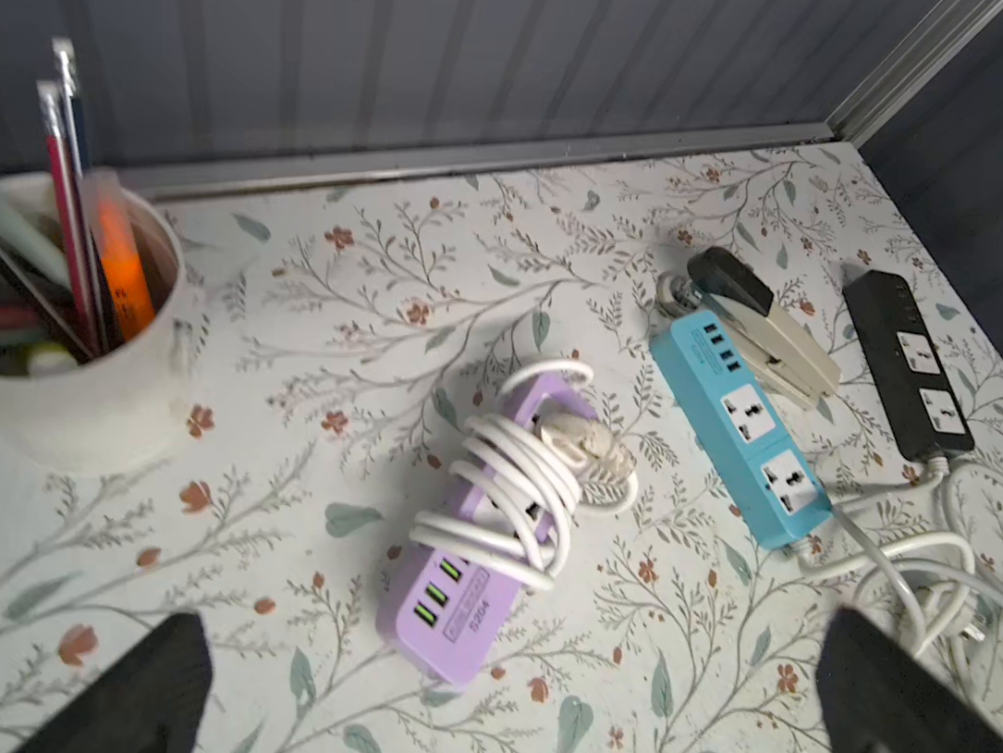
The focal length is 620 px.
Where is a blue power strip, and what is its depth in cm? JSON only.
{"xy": [779, 496], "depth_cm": 42.1}
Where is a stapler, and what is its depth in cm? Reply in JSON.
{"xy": [791, 365], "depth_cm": 48.3}
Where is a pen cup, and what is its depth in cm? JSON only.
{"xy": [95, 419], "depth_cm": 26.9}
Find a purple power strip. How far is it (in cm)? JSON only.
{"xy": [446, 631], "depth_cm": 29.4}
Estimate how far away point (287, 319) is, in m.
0.394
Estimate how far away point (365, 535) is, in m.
0.348
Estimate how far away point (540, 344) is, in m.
0.447
